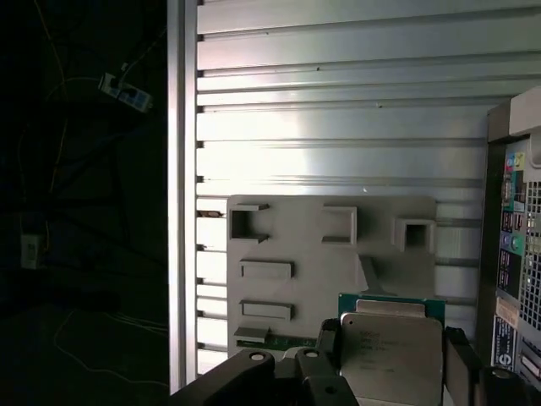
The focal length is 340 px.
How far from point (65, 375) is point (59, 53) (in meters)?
1.35

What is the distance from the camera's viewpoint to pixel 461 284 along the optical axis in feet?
1.09

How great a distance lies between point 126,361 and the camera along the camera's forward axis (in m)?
1.37

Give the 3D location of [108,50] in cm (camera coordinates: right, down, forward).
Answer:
(-61.9, -61.5, 128.1)

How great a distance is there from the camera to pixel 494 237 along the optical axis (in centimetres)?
30.6

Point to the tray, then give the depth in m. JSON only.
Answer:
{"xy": [321, 228], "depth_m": 0.353}

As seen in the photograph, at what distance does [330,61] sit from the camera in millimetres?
348

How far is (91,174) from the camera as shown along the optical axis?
133.2 cm

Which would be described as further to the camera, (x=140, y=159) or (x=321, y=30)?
(x=140, y=159)

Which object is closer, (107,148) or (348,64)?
(348,64)

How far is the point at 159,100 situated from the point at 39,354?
123.4 cm

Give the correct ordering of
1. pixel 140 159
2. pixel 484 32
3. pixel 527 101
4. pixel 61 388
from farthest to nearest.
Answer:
pixel 61 388, pixel 140 159, pixel 484 32, pixel 527 101

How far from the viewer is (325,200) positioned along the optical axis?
1.150 feet

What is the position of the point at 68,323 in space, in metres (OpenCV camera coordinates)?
(-0.855, 0.487, 1.416)

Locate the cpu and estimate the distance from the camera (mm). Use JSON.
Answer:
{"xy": [393, 355], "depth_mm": 153}

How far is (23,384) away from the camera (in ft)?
4.93

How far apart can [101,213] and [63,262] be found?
0.943 feet

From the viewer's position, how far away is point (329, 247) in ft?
1.16

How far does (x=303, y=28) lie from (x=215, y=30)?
9.8 cm
